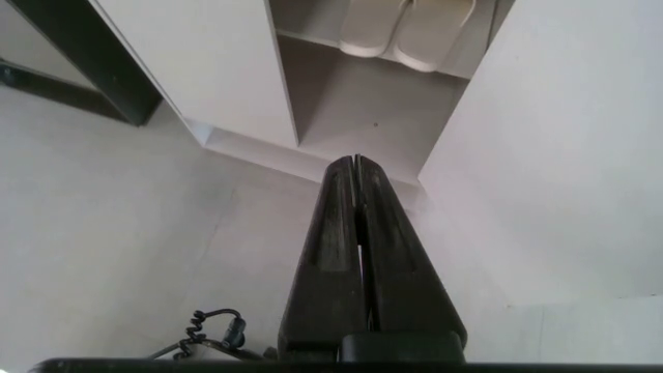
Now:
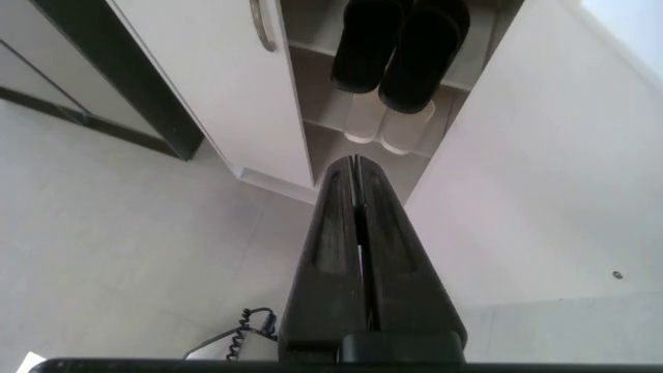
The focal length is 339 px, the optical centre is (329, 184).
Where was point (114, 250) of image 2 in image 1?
[42, 240]
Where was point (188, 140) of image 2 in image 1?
[139, 99]
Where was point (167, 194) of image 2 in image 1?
[113, 168]
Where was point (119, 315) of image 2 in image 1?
[44, 326]
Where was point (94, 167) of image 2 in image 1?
[22, 138]
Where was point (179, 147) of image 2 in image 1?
[128, 109]
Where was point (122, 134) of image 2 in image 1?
[58, 96]
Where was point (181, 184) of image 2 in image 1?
[132, 156]
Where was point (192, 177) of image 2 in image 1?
[145, 147]
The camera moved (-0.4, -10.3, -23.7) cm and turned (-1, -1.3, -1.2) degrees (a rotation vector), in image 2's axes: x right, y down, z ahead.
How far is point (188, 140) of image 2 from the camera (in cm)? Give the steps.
In image 1: (139, 99)
Lens distortion: small
Without the rotation = (139, 99) rotated by (1, 1.3, 1.2) degrees = (150, 90)
Disparity in y = 90 - 140 = -50 px
Pixels from centre = 90 - 184 = -94 px
Depth = (focal length * move down - pixels from centre * move ahead) / disparity = (339 * (-10.3) - (-94) * (-23.7)) / (-50) = (-3491.7 - 2227.8) / (-50) = -5719.5 / (-50) = 114.4 cm
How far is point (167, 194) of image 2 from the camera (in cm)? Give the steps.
In image 1: (113, 168)
Lens distortion: small
Without the rotation = (113, 168) rotated by (1, 1.3, 1.2) degrees = (124, 158)
Disparity in x = 124 - 167 = -43 px
Pixels from centre = 124 - 329 = -205 px
Depth = (focal length * move right - pixels from centre * move ahead) / disparity = (339 * (-0.4) - (-205) * (-23.7)) / (-43) = (-135.6 - 4858.5) / (-43) = -4994.1 / (-43) = 116.1 cm
